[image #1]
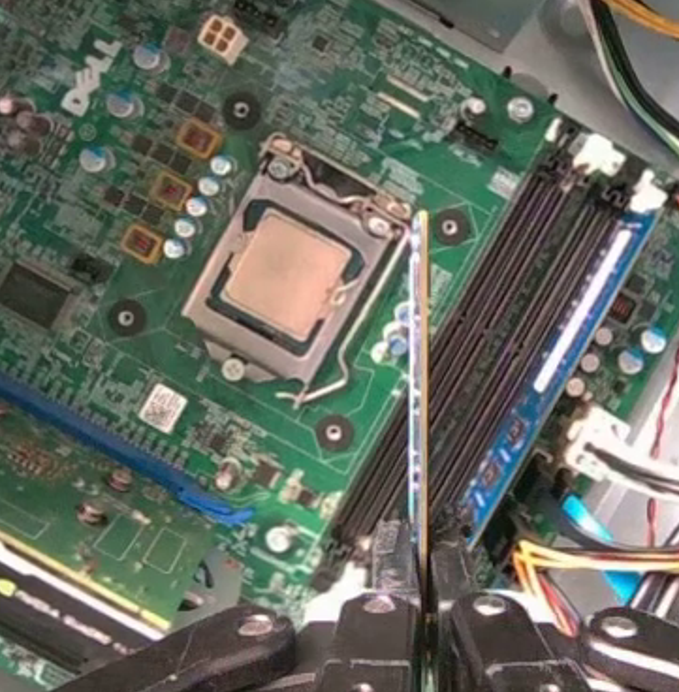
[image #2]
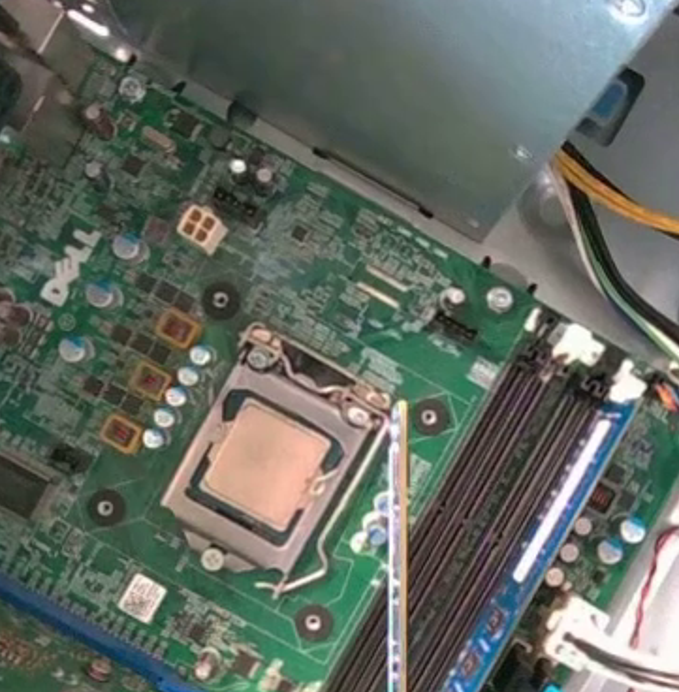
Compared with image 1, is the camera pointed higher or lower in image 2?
higher
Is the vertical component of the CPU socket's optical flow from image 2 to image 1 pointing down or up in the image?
up
